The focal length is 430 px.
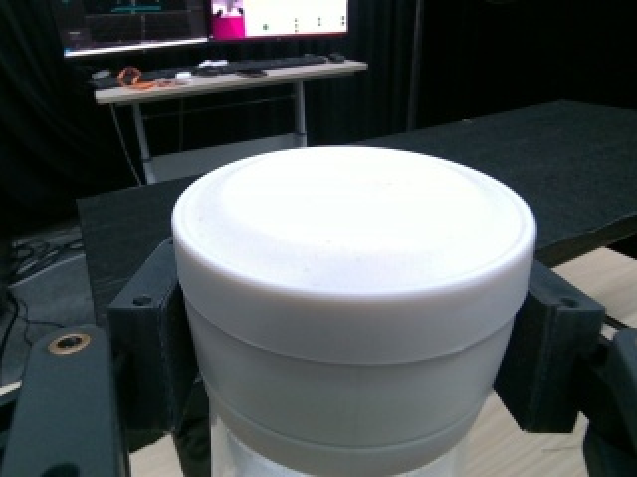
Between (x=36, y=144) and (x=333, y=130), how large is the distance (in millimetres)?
1405

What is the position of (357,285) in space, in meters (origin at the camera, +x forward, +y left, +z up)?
(0.057, -0.005, -0.006)

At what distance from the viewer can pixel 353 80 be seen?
2.27 metres

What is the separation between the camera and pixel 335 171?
85mm

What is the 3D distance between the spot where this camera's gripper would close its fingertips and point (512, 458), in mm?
261

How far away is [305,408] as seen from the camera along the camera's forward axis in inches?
2.52

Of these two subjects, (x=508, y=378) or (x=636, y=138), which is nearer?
(x=508, y=378)

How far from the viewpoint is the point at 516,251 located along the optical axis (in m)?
0.07

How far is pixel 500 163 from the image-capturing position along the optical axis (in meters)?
0.29

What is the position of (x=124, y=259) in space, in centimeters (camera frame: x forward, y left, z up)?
(19.1, 8.8, -0.9)

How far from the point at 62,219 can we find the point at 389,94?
1814 mm

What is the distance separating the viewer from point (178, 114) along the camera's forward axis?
70.40 inches

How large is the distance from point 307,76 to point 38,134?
1.17 meters

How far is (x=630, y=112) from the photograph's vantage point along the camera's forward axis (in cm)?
40.2

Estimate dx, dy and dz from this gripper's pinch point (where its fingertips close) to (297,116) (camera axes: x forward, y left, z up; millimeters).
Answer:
(1822, 99, 556)

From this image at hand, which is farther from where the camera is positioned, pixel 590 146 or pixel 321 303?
pixel 590 146

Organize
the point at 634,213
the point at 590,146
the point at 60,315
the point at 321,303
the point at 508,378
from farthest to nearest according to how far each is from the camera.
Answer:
the point at 60,315, the point at 590,146, the point at 634,213, the point at 508,378, the point at 321,303

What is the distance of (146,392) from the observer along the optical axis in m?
0.07

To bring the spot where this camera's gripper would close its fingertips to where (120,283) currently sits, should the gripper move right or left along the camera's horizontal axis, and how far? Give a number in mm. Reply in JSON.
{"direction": "left", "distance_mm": 85}

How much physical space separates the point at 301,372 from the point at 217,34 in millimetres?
1924

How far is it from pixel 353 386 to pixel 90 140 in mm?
2118

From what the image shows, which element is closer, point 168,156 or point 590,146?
point 590,146

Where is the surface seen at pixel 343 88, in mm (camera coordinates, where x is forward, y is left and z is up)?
(2259, -127, 782)

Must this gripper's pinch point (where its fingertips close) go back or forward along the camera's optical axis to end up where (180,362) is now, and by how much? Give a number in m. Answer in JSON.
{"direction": "back", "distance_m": 0.037}

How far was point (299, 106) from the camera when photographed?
190.4 cm

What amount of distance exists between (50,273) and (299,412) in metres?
1.97

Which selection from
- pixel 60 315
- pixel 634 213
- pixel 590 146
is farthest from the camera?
pixel 60 315
